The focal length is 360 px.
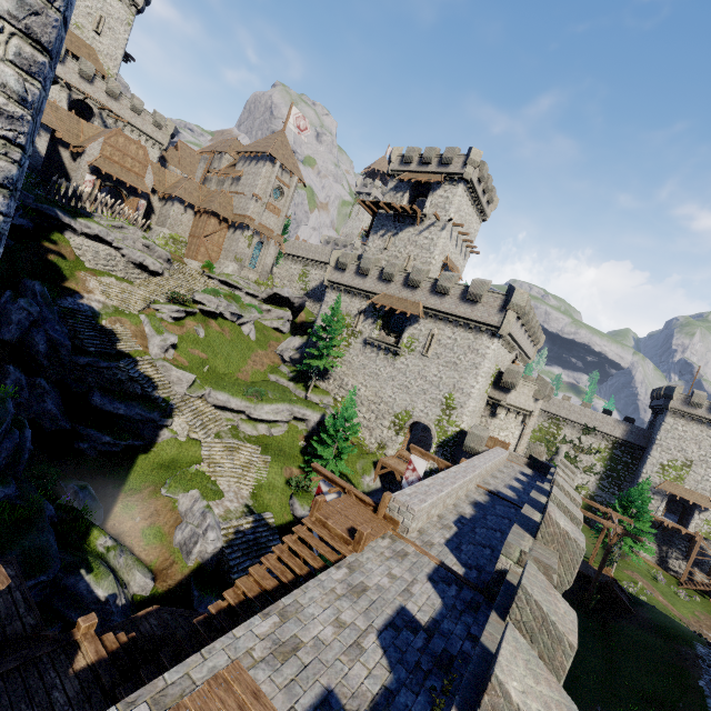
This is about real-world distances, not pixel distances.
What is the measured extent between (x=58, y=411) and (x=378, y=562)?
21.7 meters

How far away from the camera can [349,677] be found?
625cm

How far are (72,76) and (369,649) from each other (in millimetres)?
63556

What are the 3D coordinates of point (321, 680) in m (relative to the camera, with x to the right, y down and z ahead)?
(-0.58, 5.52, 6.04)

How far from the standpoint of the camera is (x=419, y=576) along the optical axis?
9852 mm

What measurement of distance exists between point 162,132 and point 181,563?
2293 inches

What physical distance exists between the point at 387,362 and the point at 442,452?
9941 mm

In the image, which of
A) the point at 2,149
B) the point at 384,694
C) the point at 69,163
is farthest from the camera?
the point at 69,163

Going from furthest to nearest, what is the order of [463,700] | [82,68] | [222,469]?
1. [82,68]
2. [222,469]
3. [463,700]

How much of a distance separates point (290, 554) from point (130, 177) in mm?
43775

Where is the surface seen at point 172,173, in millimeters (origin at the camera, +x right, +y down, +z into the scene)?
(-23245, -23104, 45219)

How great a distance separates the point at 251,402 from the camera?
30172 millimetres

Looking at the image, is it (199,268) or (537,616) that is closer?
(537,616)

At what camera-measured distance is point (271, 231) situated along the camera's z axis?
47.9m

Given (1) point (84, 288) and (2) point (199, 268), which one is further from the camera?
(2) point (199, 268)

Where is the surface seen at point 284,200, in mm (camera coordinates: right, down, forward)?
(-9544, -20966, 48094)

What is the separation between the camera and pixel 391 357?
3528 cm

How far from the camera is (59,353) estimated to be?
22.3 meters

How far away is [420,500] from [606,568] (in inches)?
1321

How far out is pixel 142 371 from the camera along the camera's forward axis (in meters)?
26.0

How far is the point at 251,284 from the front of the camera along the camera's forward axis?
45.7 m

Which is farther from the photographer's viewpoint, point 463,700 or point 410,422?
point 410,422

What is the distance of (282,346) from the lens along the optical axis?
42.4 metres
